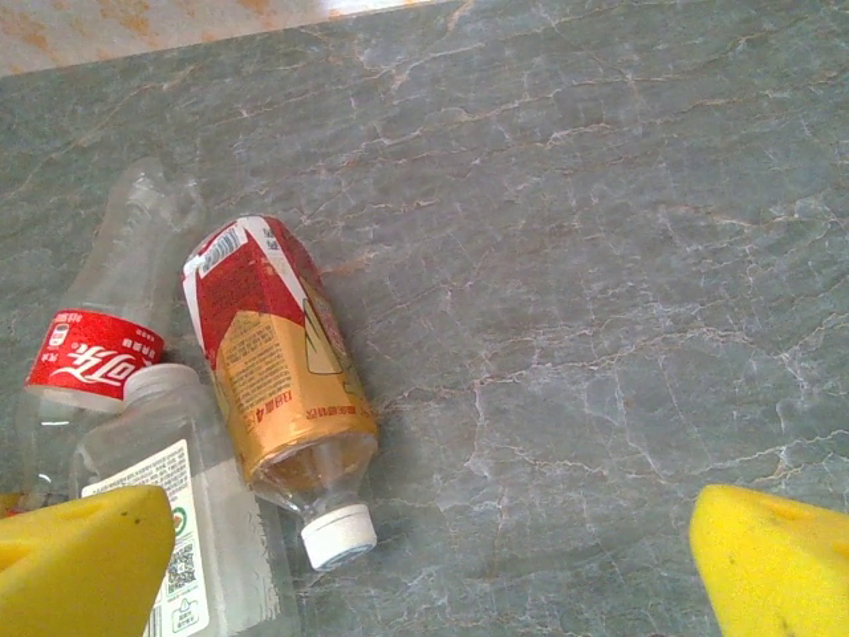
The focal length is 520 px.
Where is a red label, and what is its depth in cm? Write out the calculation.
Pixel: (89, 352)
Edge pixels: (90, 391), (103, 314)
Apparent size = √((103 − 90)² + (391 − 314)²) = 78 px
True size ≈ 4.6 cm
Distance from the camera = focal length × true size / apparent size = 520 × 4.6 / 78 = 30.7 cm
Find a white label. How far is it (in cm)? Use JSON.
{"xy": [181, 609], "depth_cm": 21.4}
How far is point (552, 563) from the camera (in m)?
0.230
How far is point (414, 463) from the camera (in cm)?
26.6
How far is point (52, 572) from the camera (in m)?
0.066
